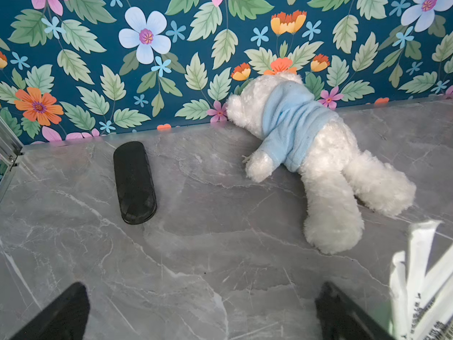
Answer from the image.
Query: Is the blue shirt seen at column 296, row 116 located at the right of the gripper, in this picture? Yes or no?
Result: Yes.
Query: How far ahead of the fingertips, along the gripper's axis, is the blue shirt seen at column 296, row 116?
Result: Approx. 11.7 in.
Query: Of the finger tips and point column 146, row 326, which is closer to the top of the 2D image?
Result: The finger tips.
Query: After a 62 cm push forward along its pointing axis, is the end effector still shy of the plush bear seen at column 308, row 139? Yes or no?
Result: No.
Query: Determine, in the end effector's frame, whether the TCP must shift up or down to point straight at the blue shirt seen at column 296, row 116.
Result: Down.
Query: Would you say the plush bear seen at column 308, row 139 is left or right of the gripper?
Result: Right.
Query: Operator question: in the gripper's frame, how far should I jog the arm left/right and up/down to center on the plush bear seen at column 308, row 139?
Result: Right by 6.0 in, down by 2.1 in.
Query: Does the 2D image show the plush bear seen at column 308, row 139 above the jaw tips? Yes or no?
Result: Yes.
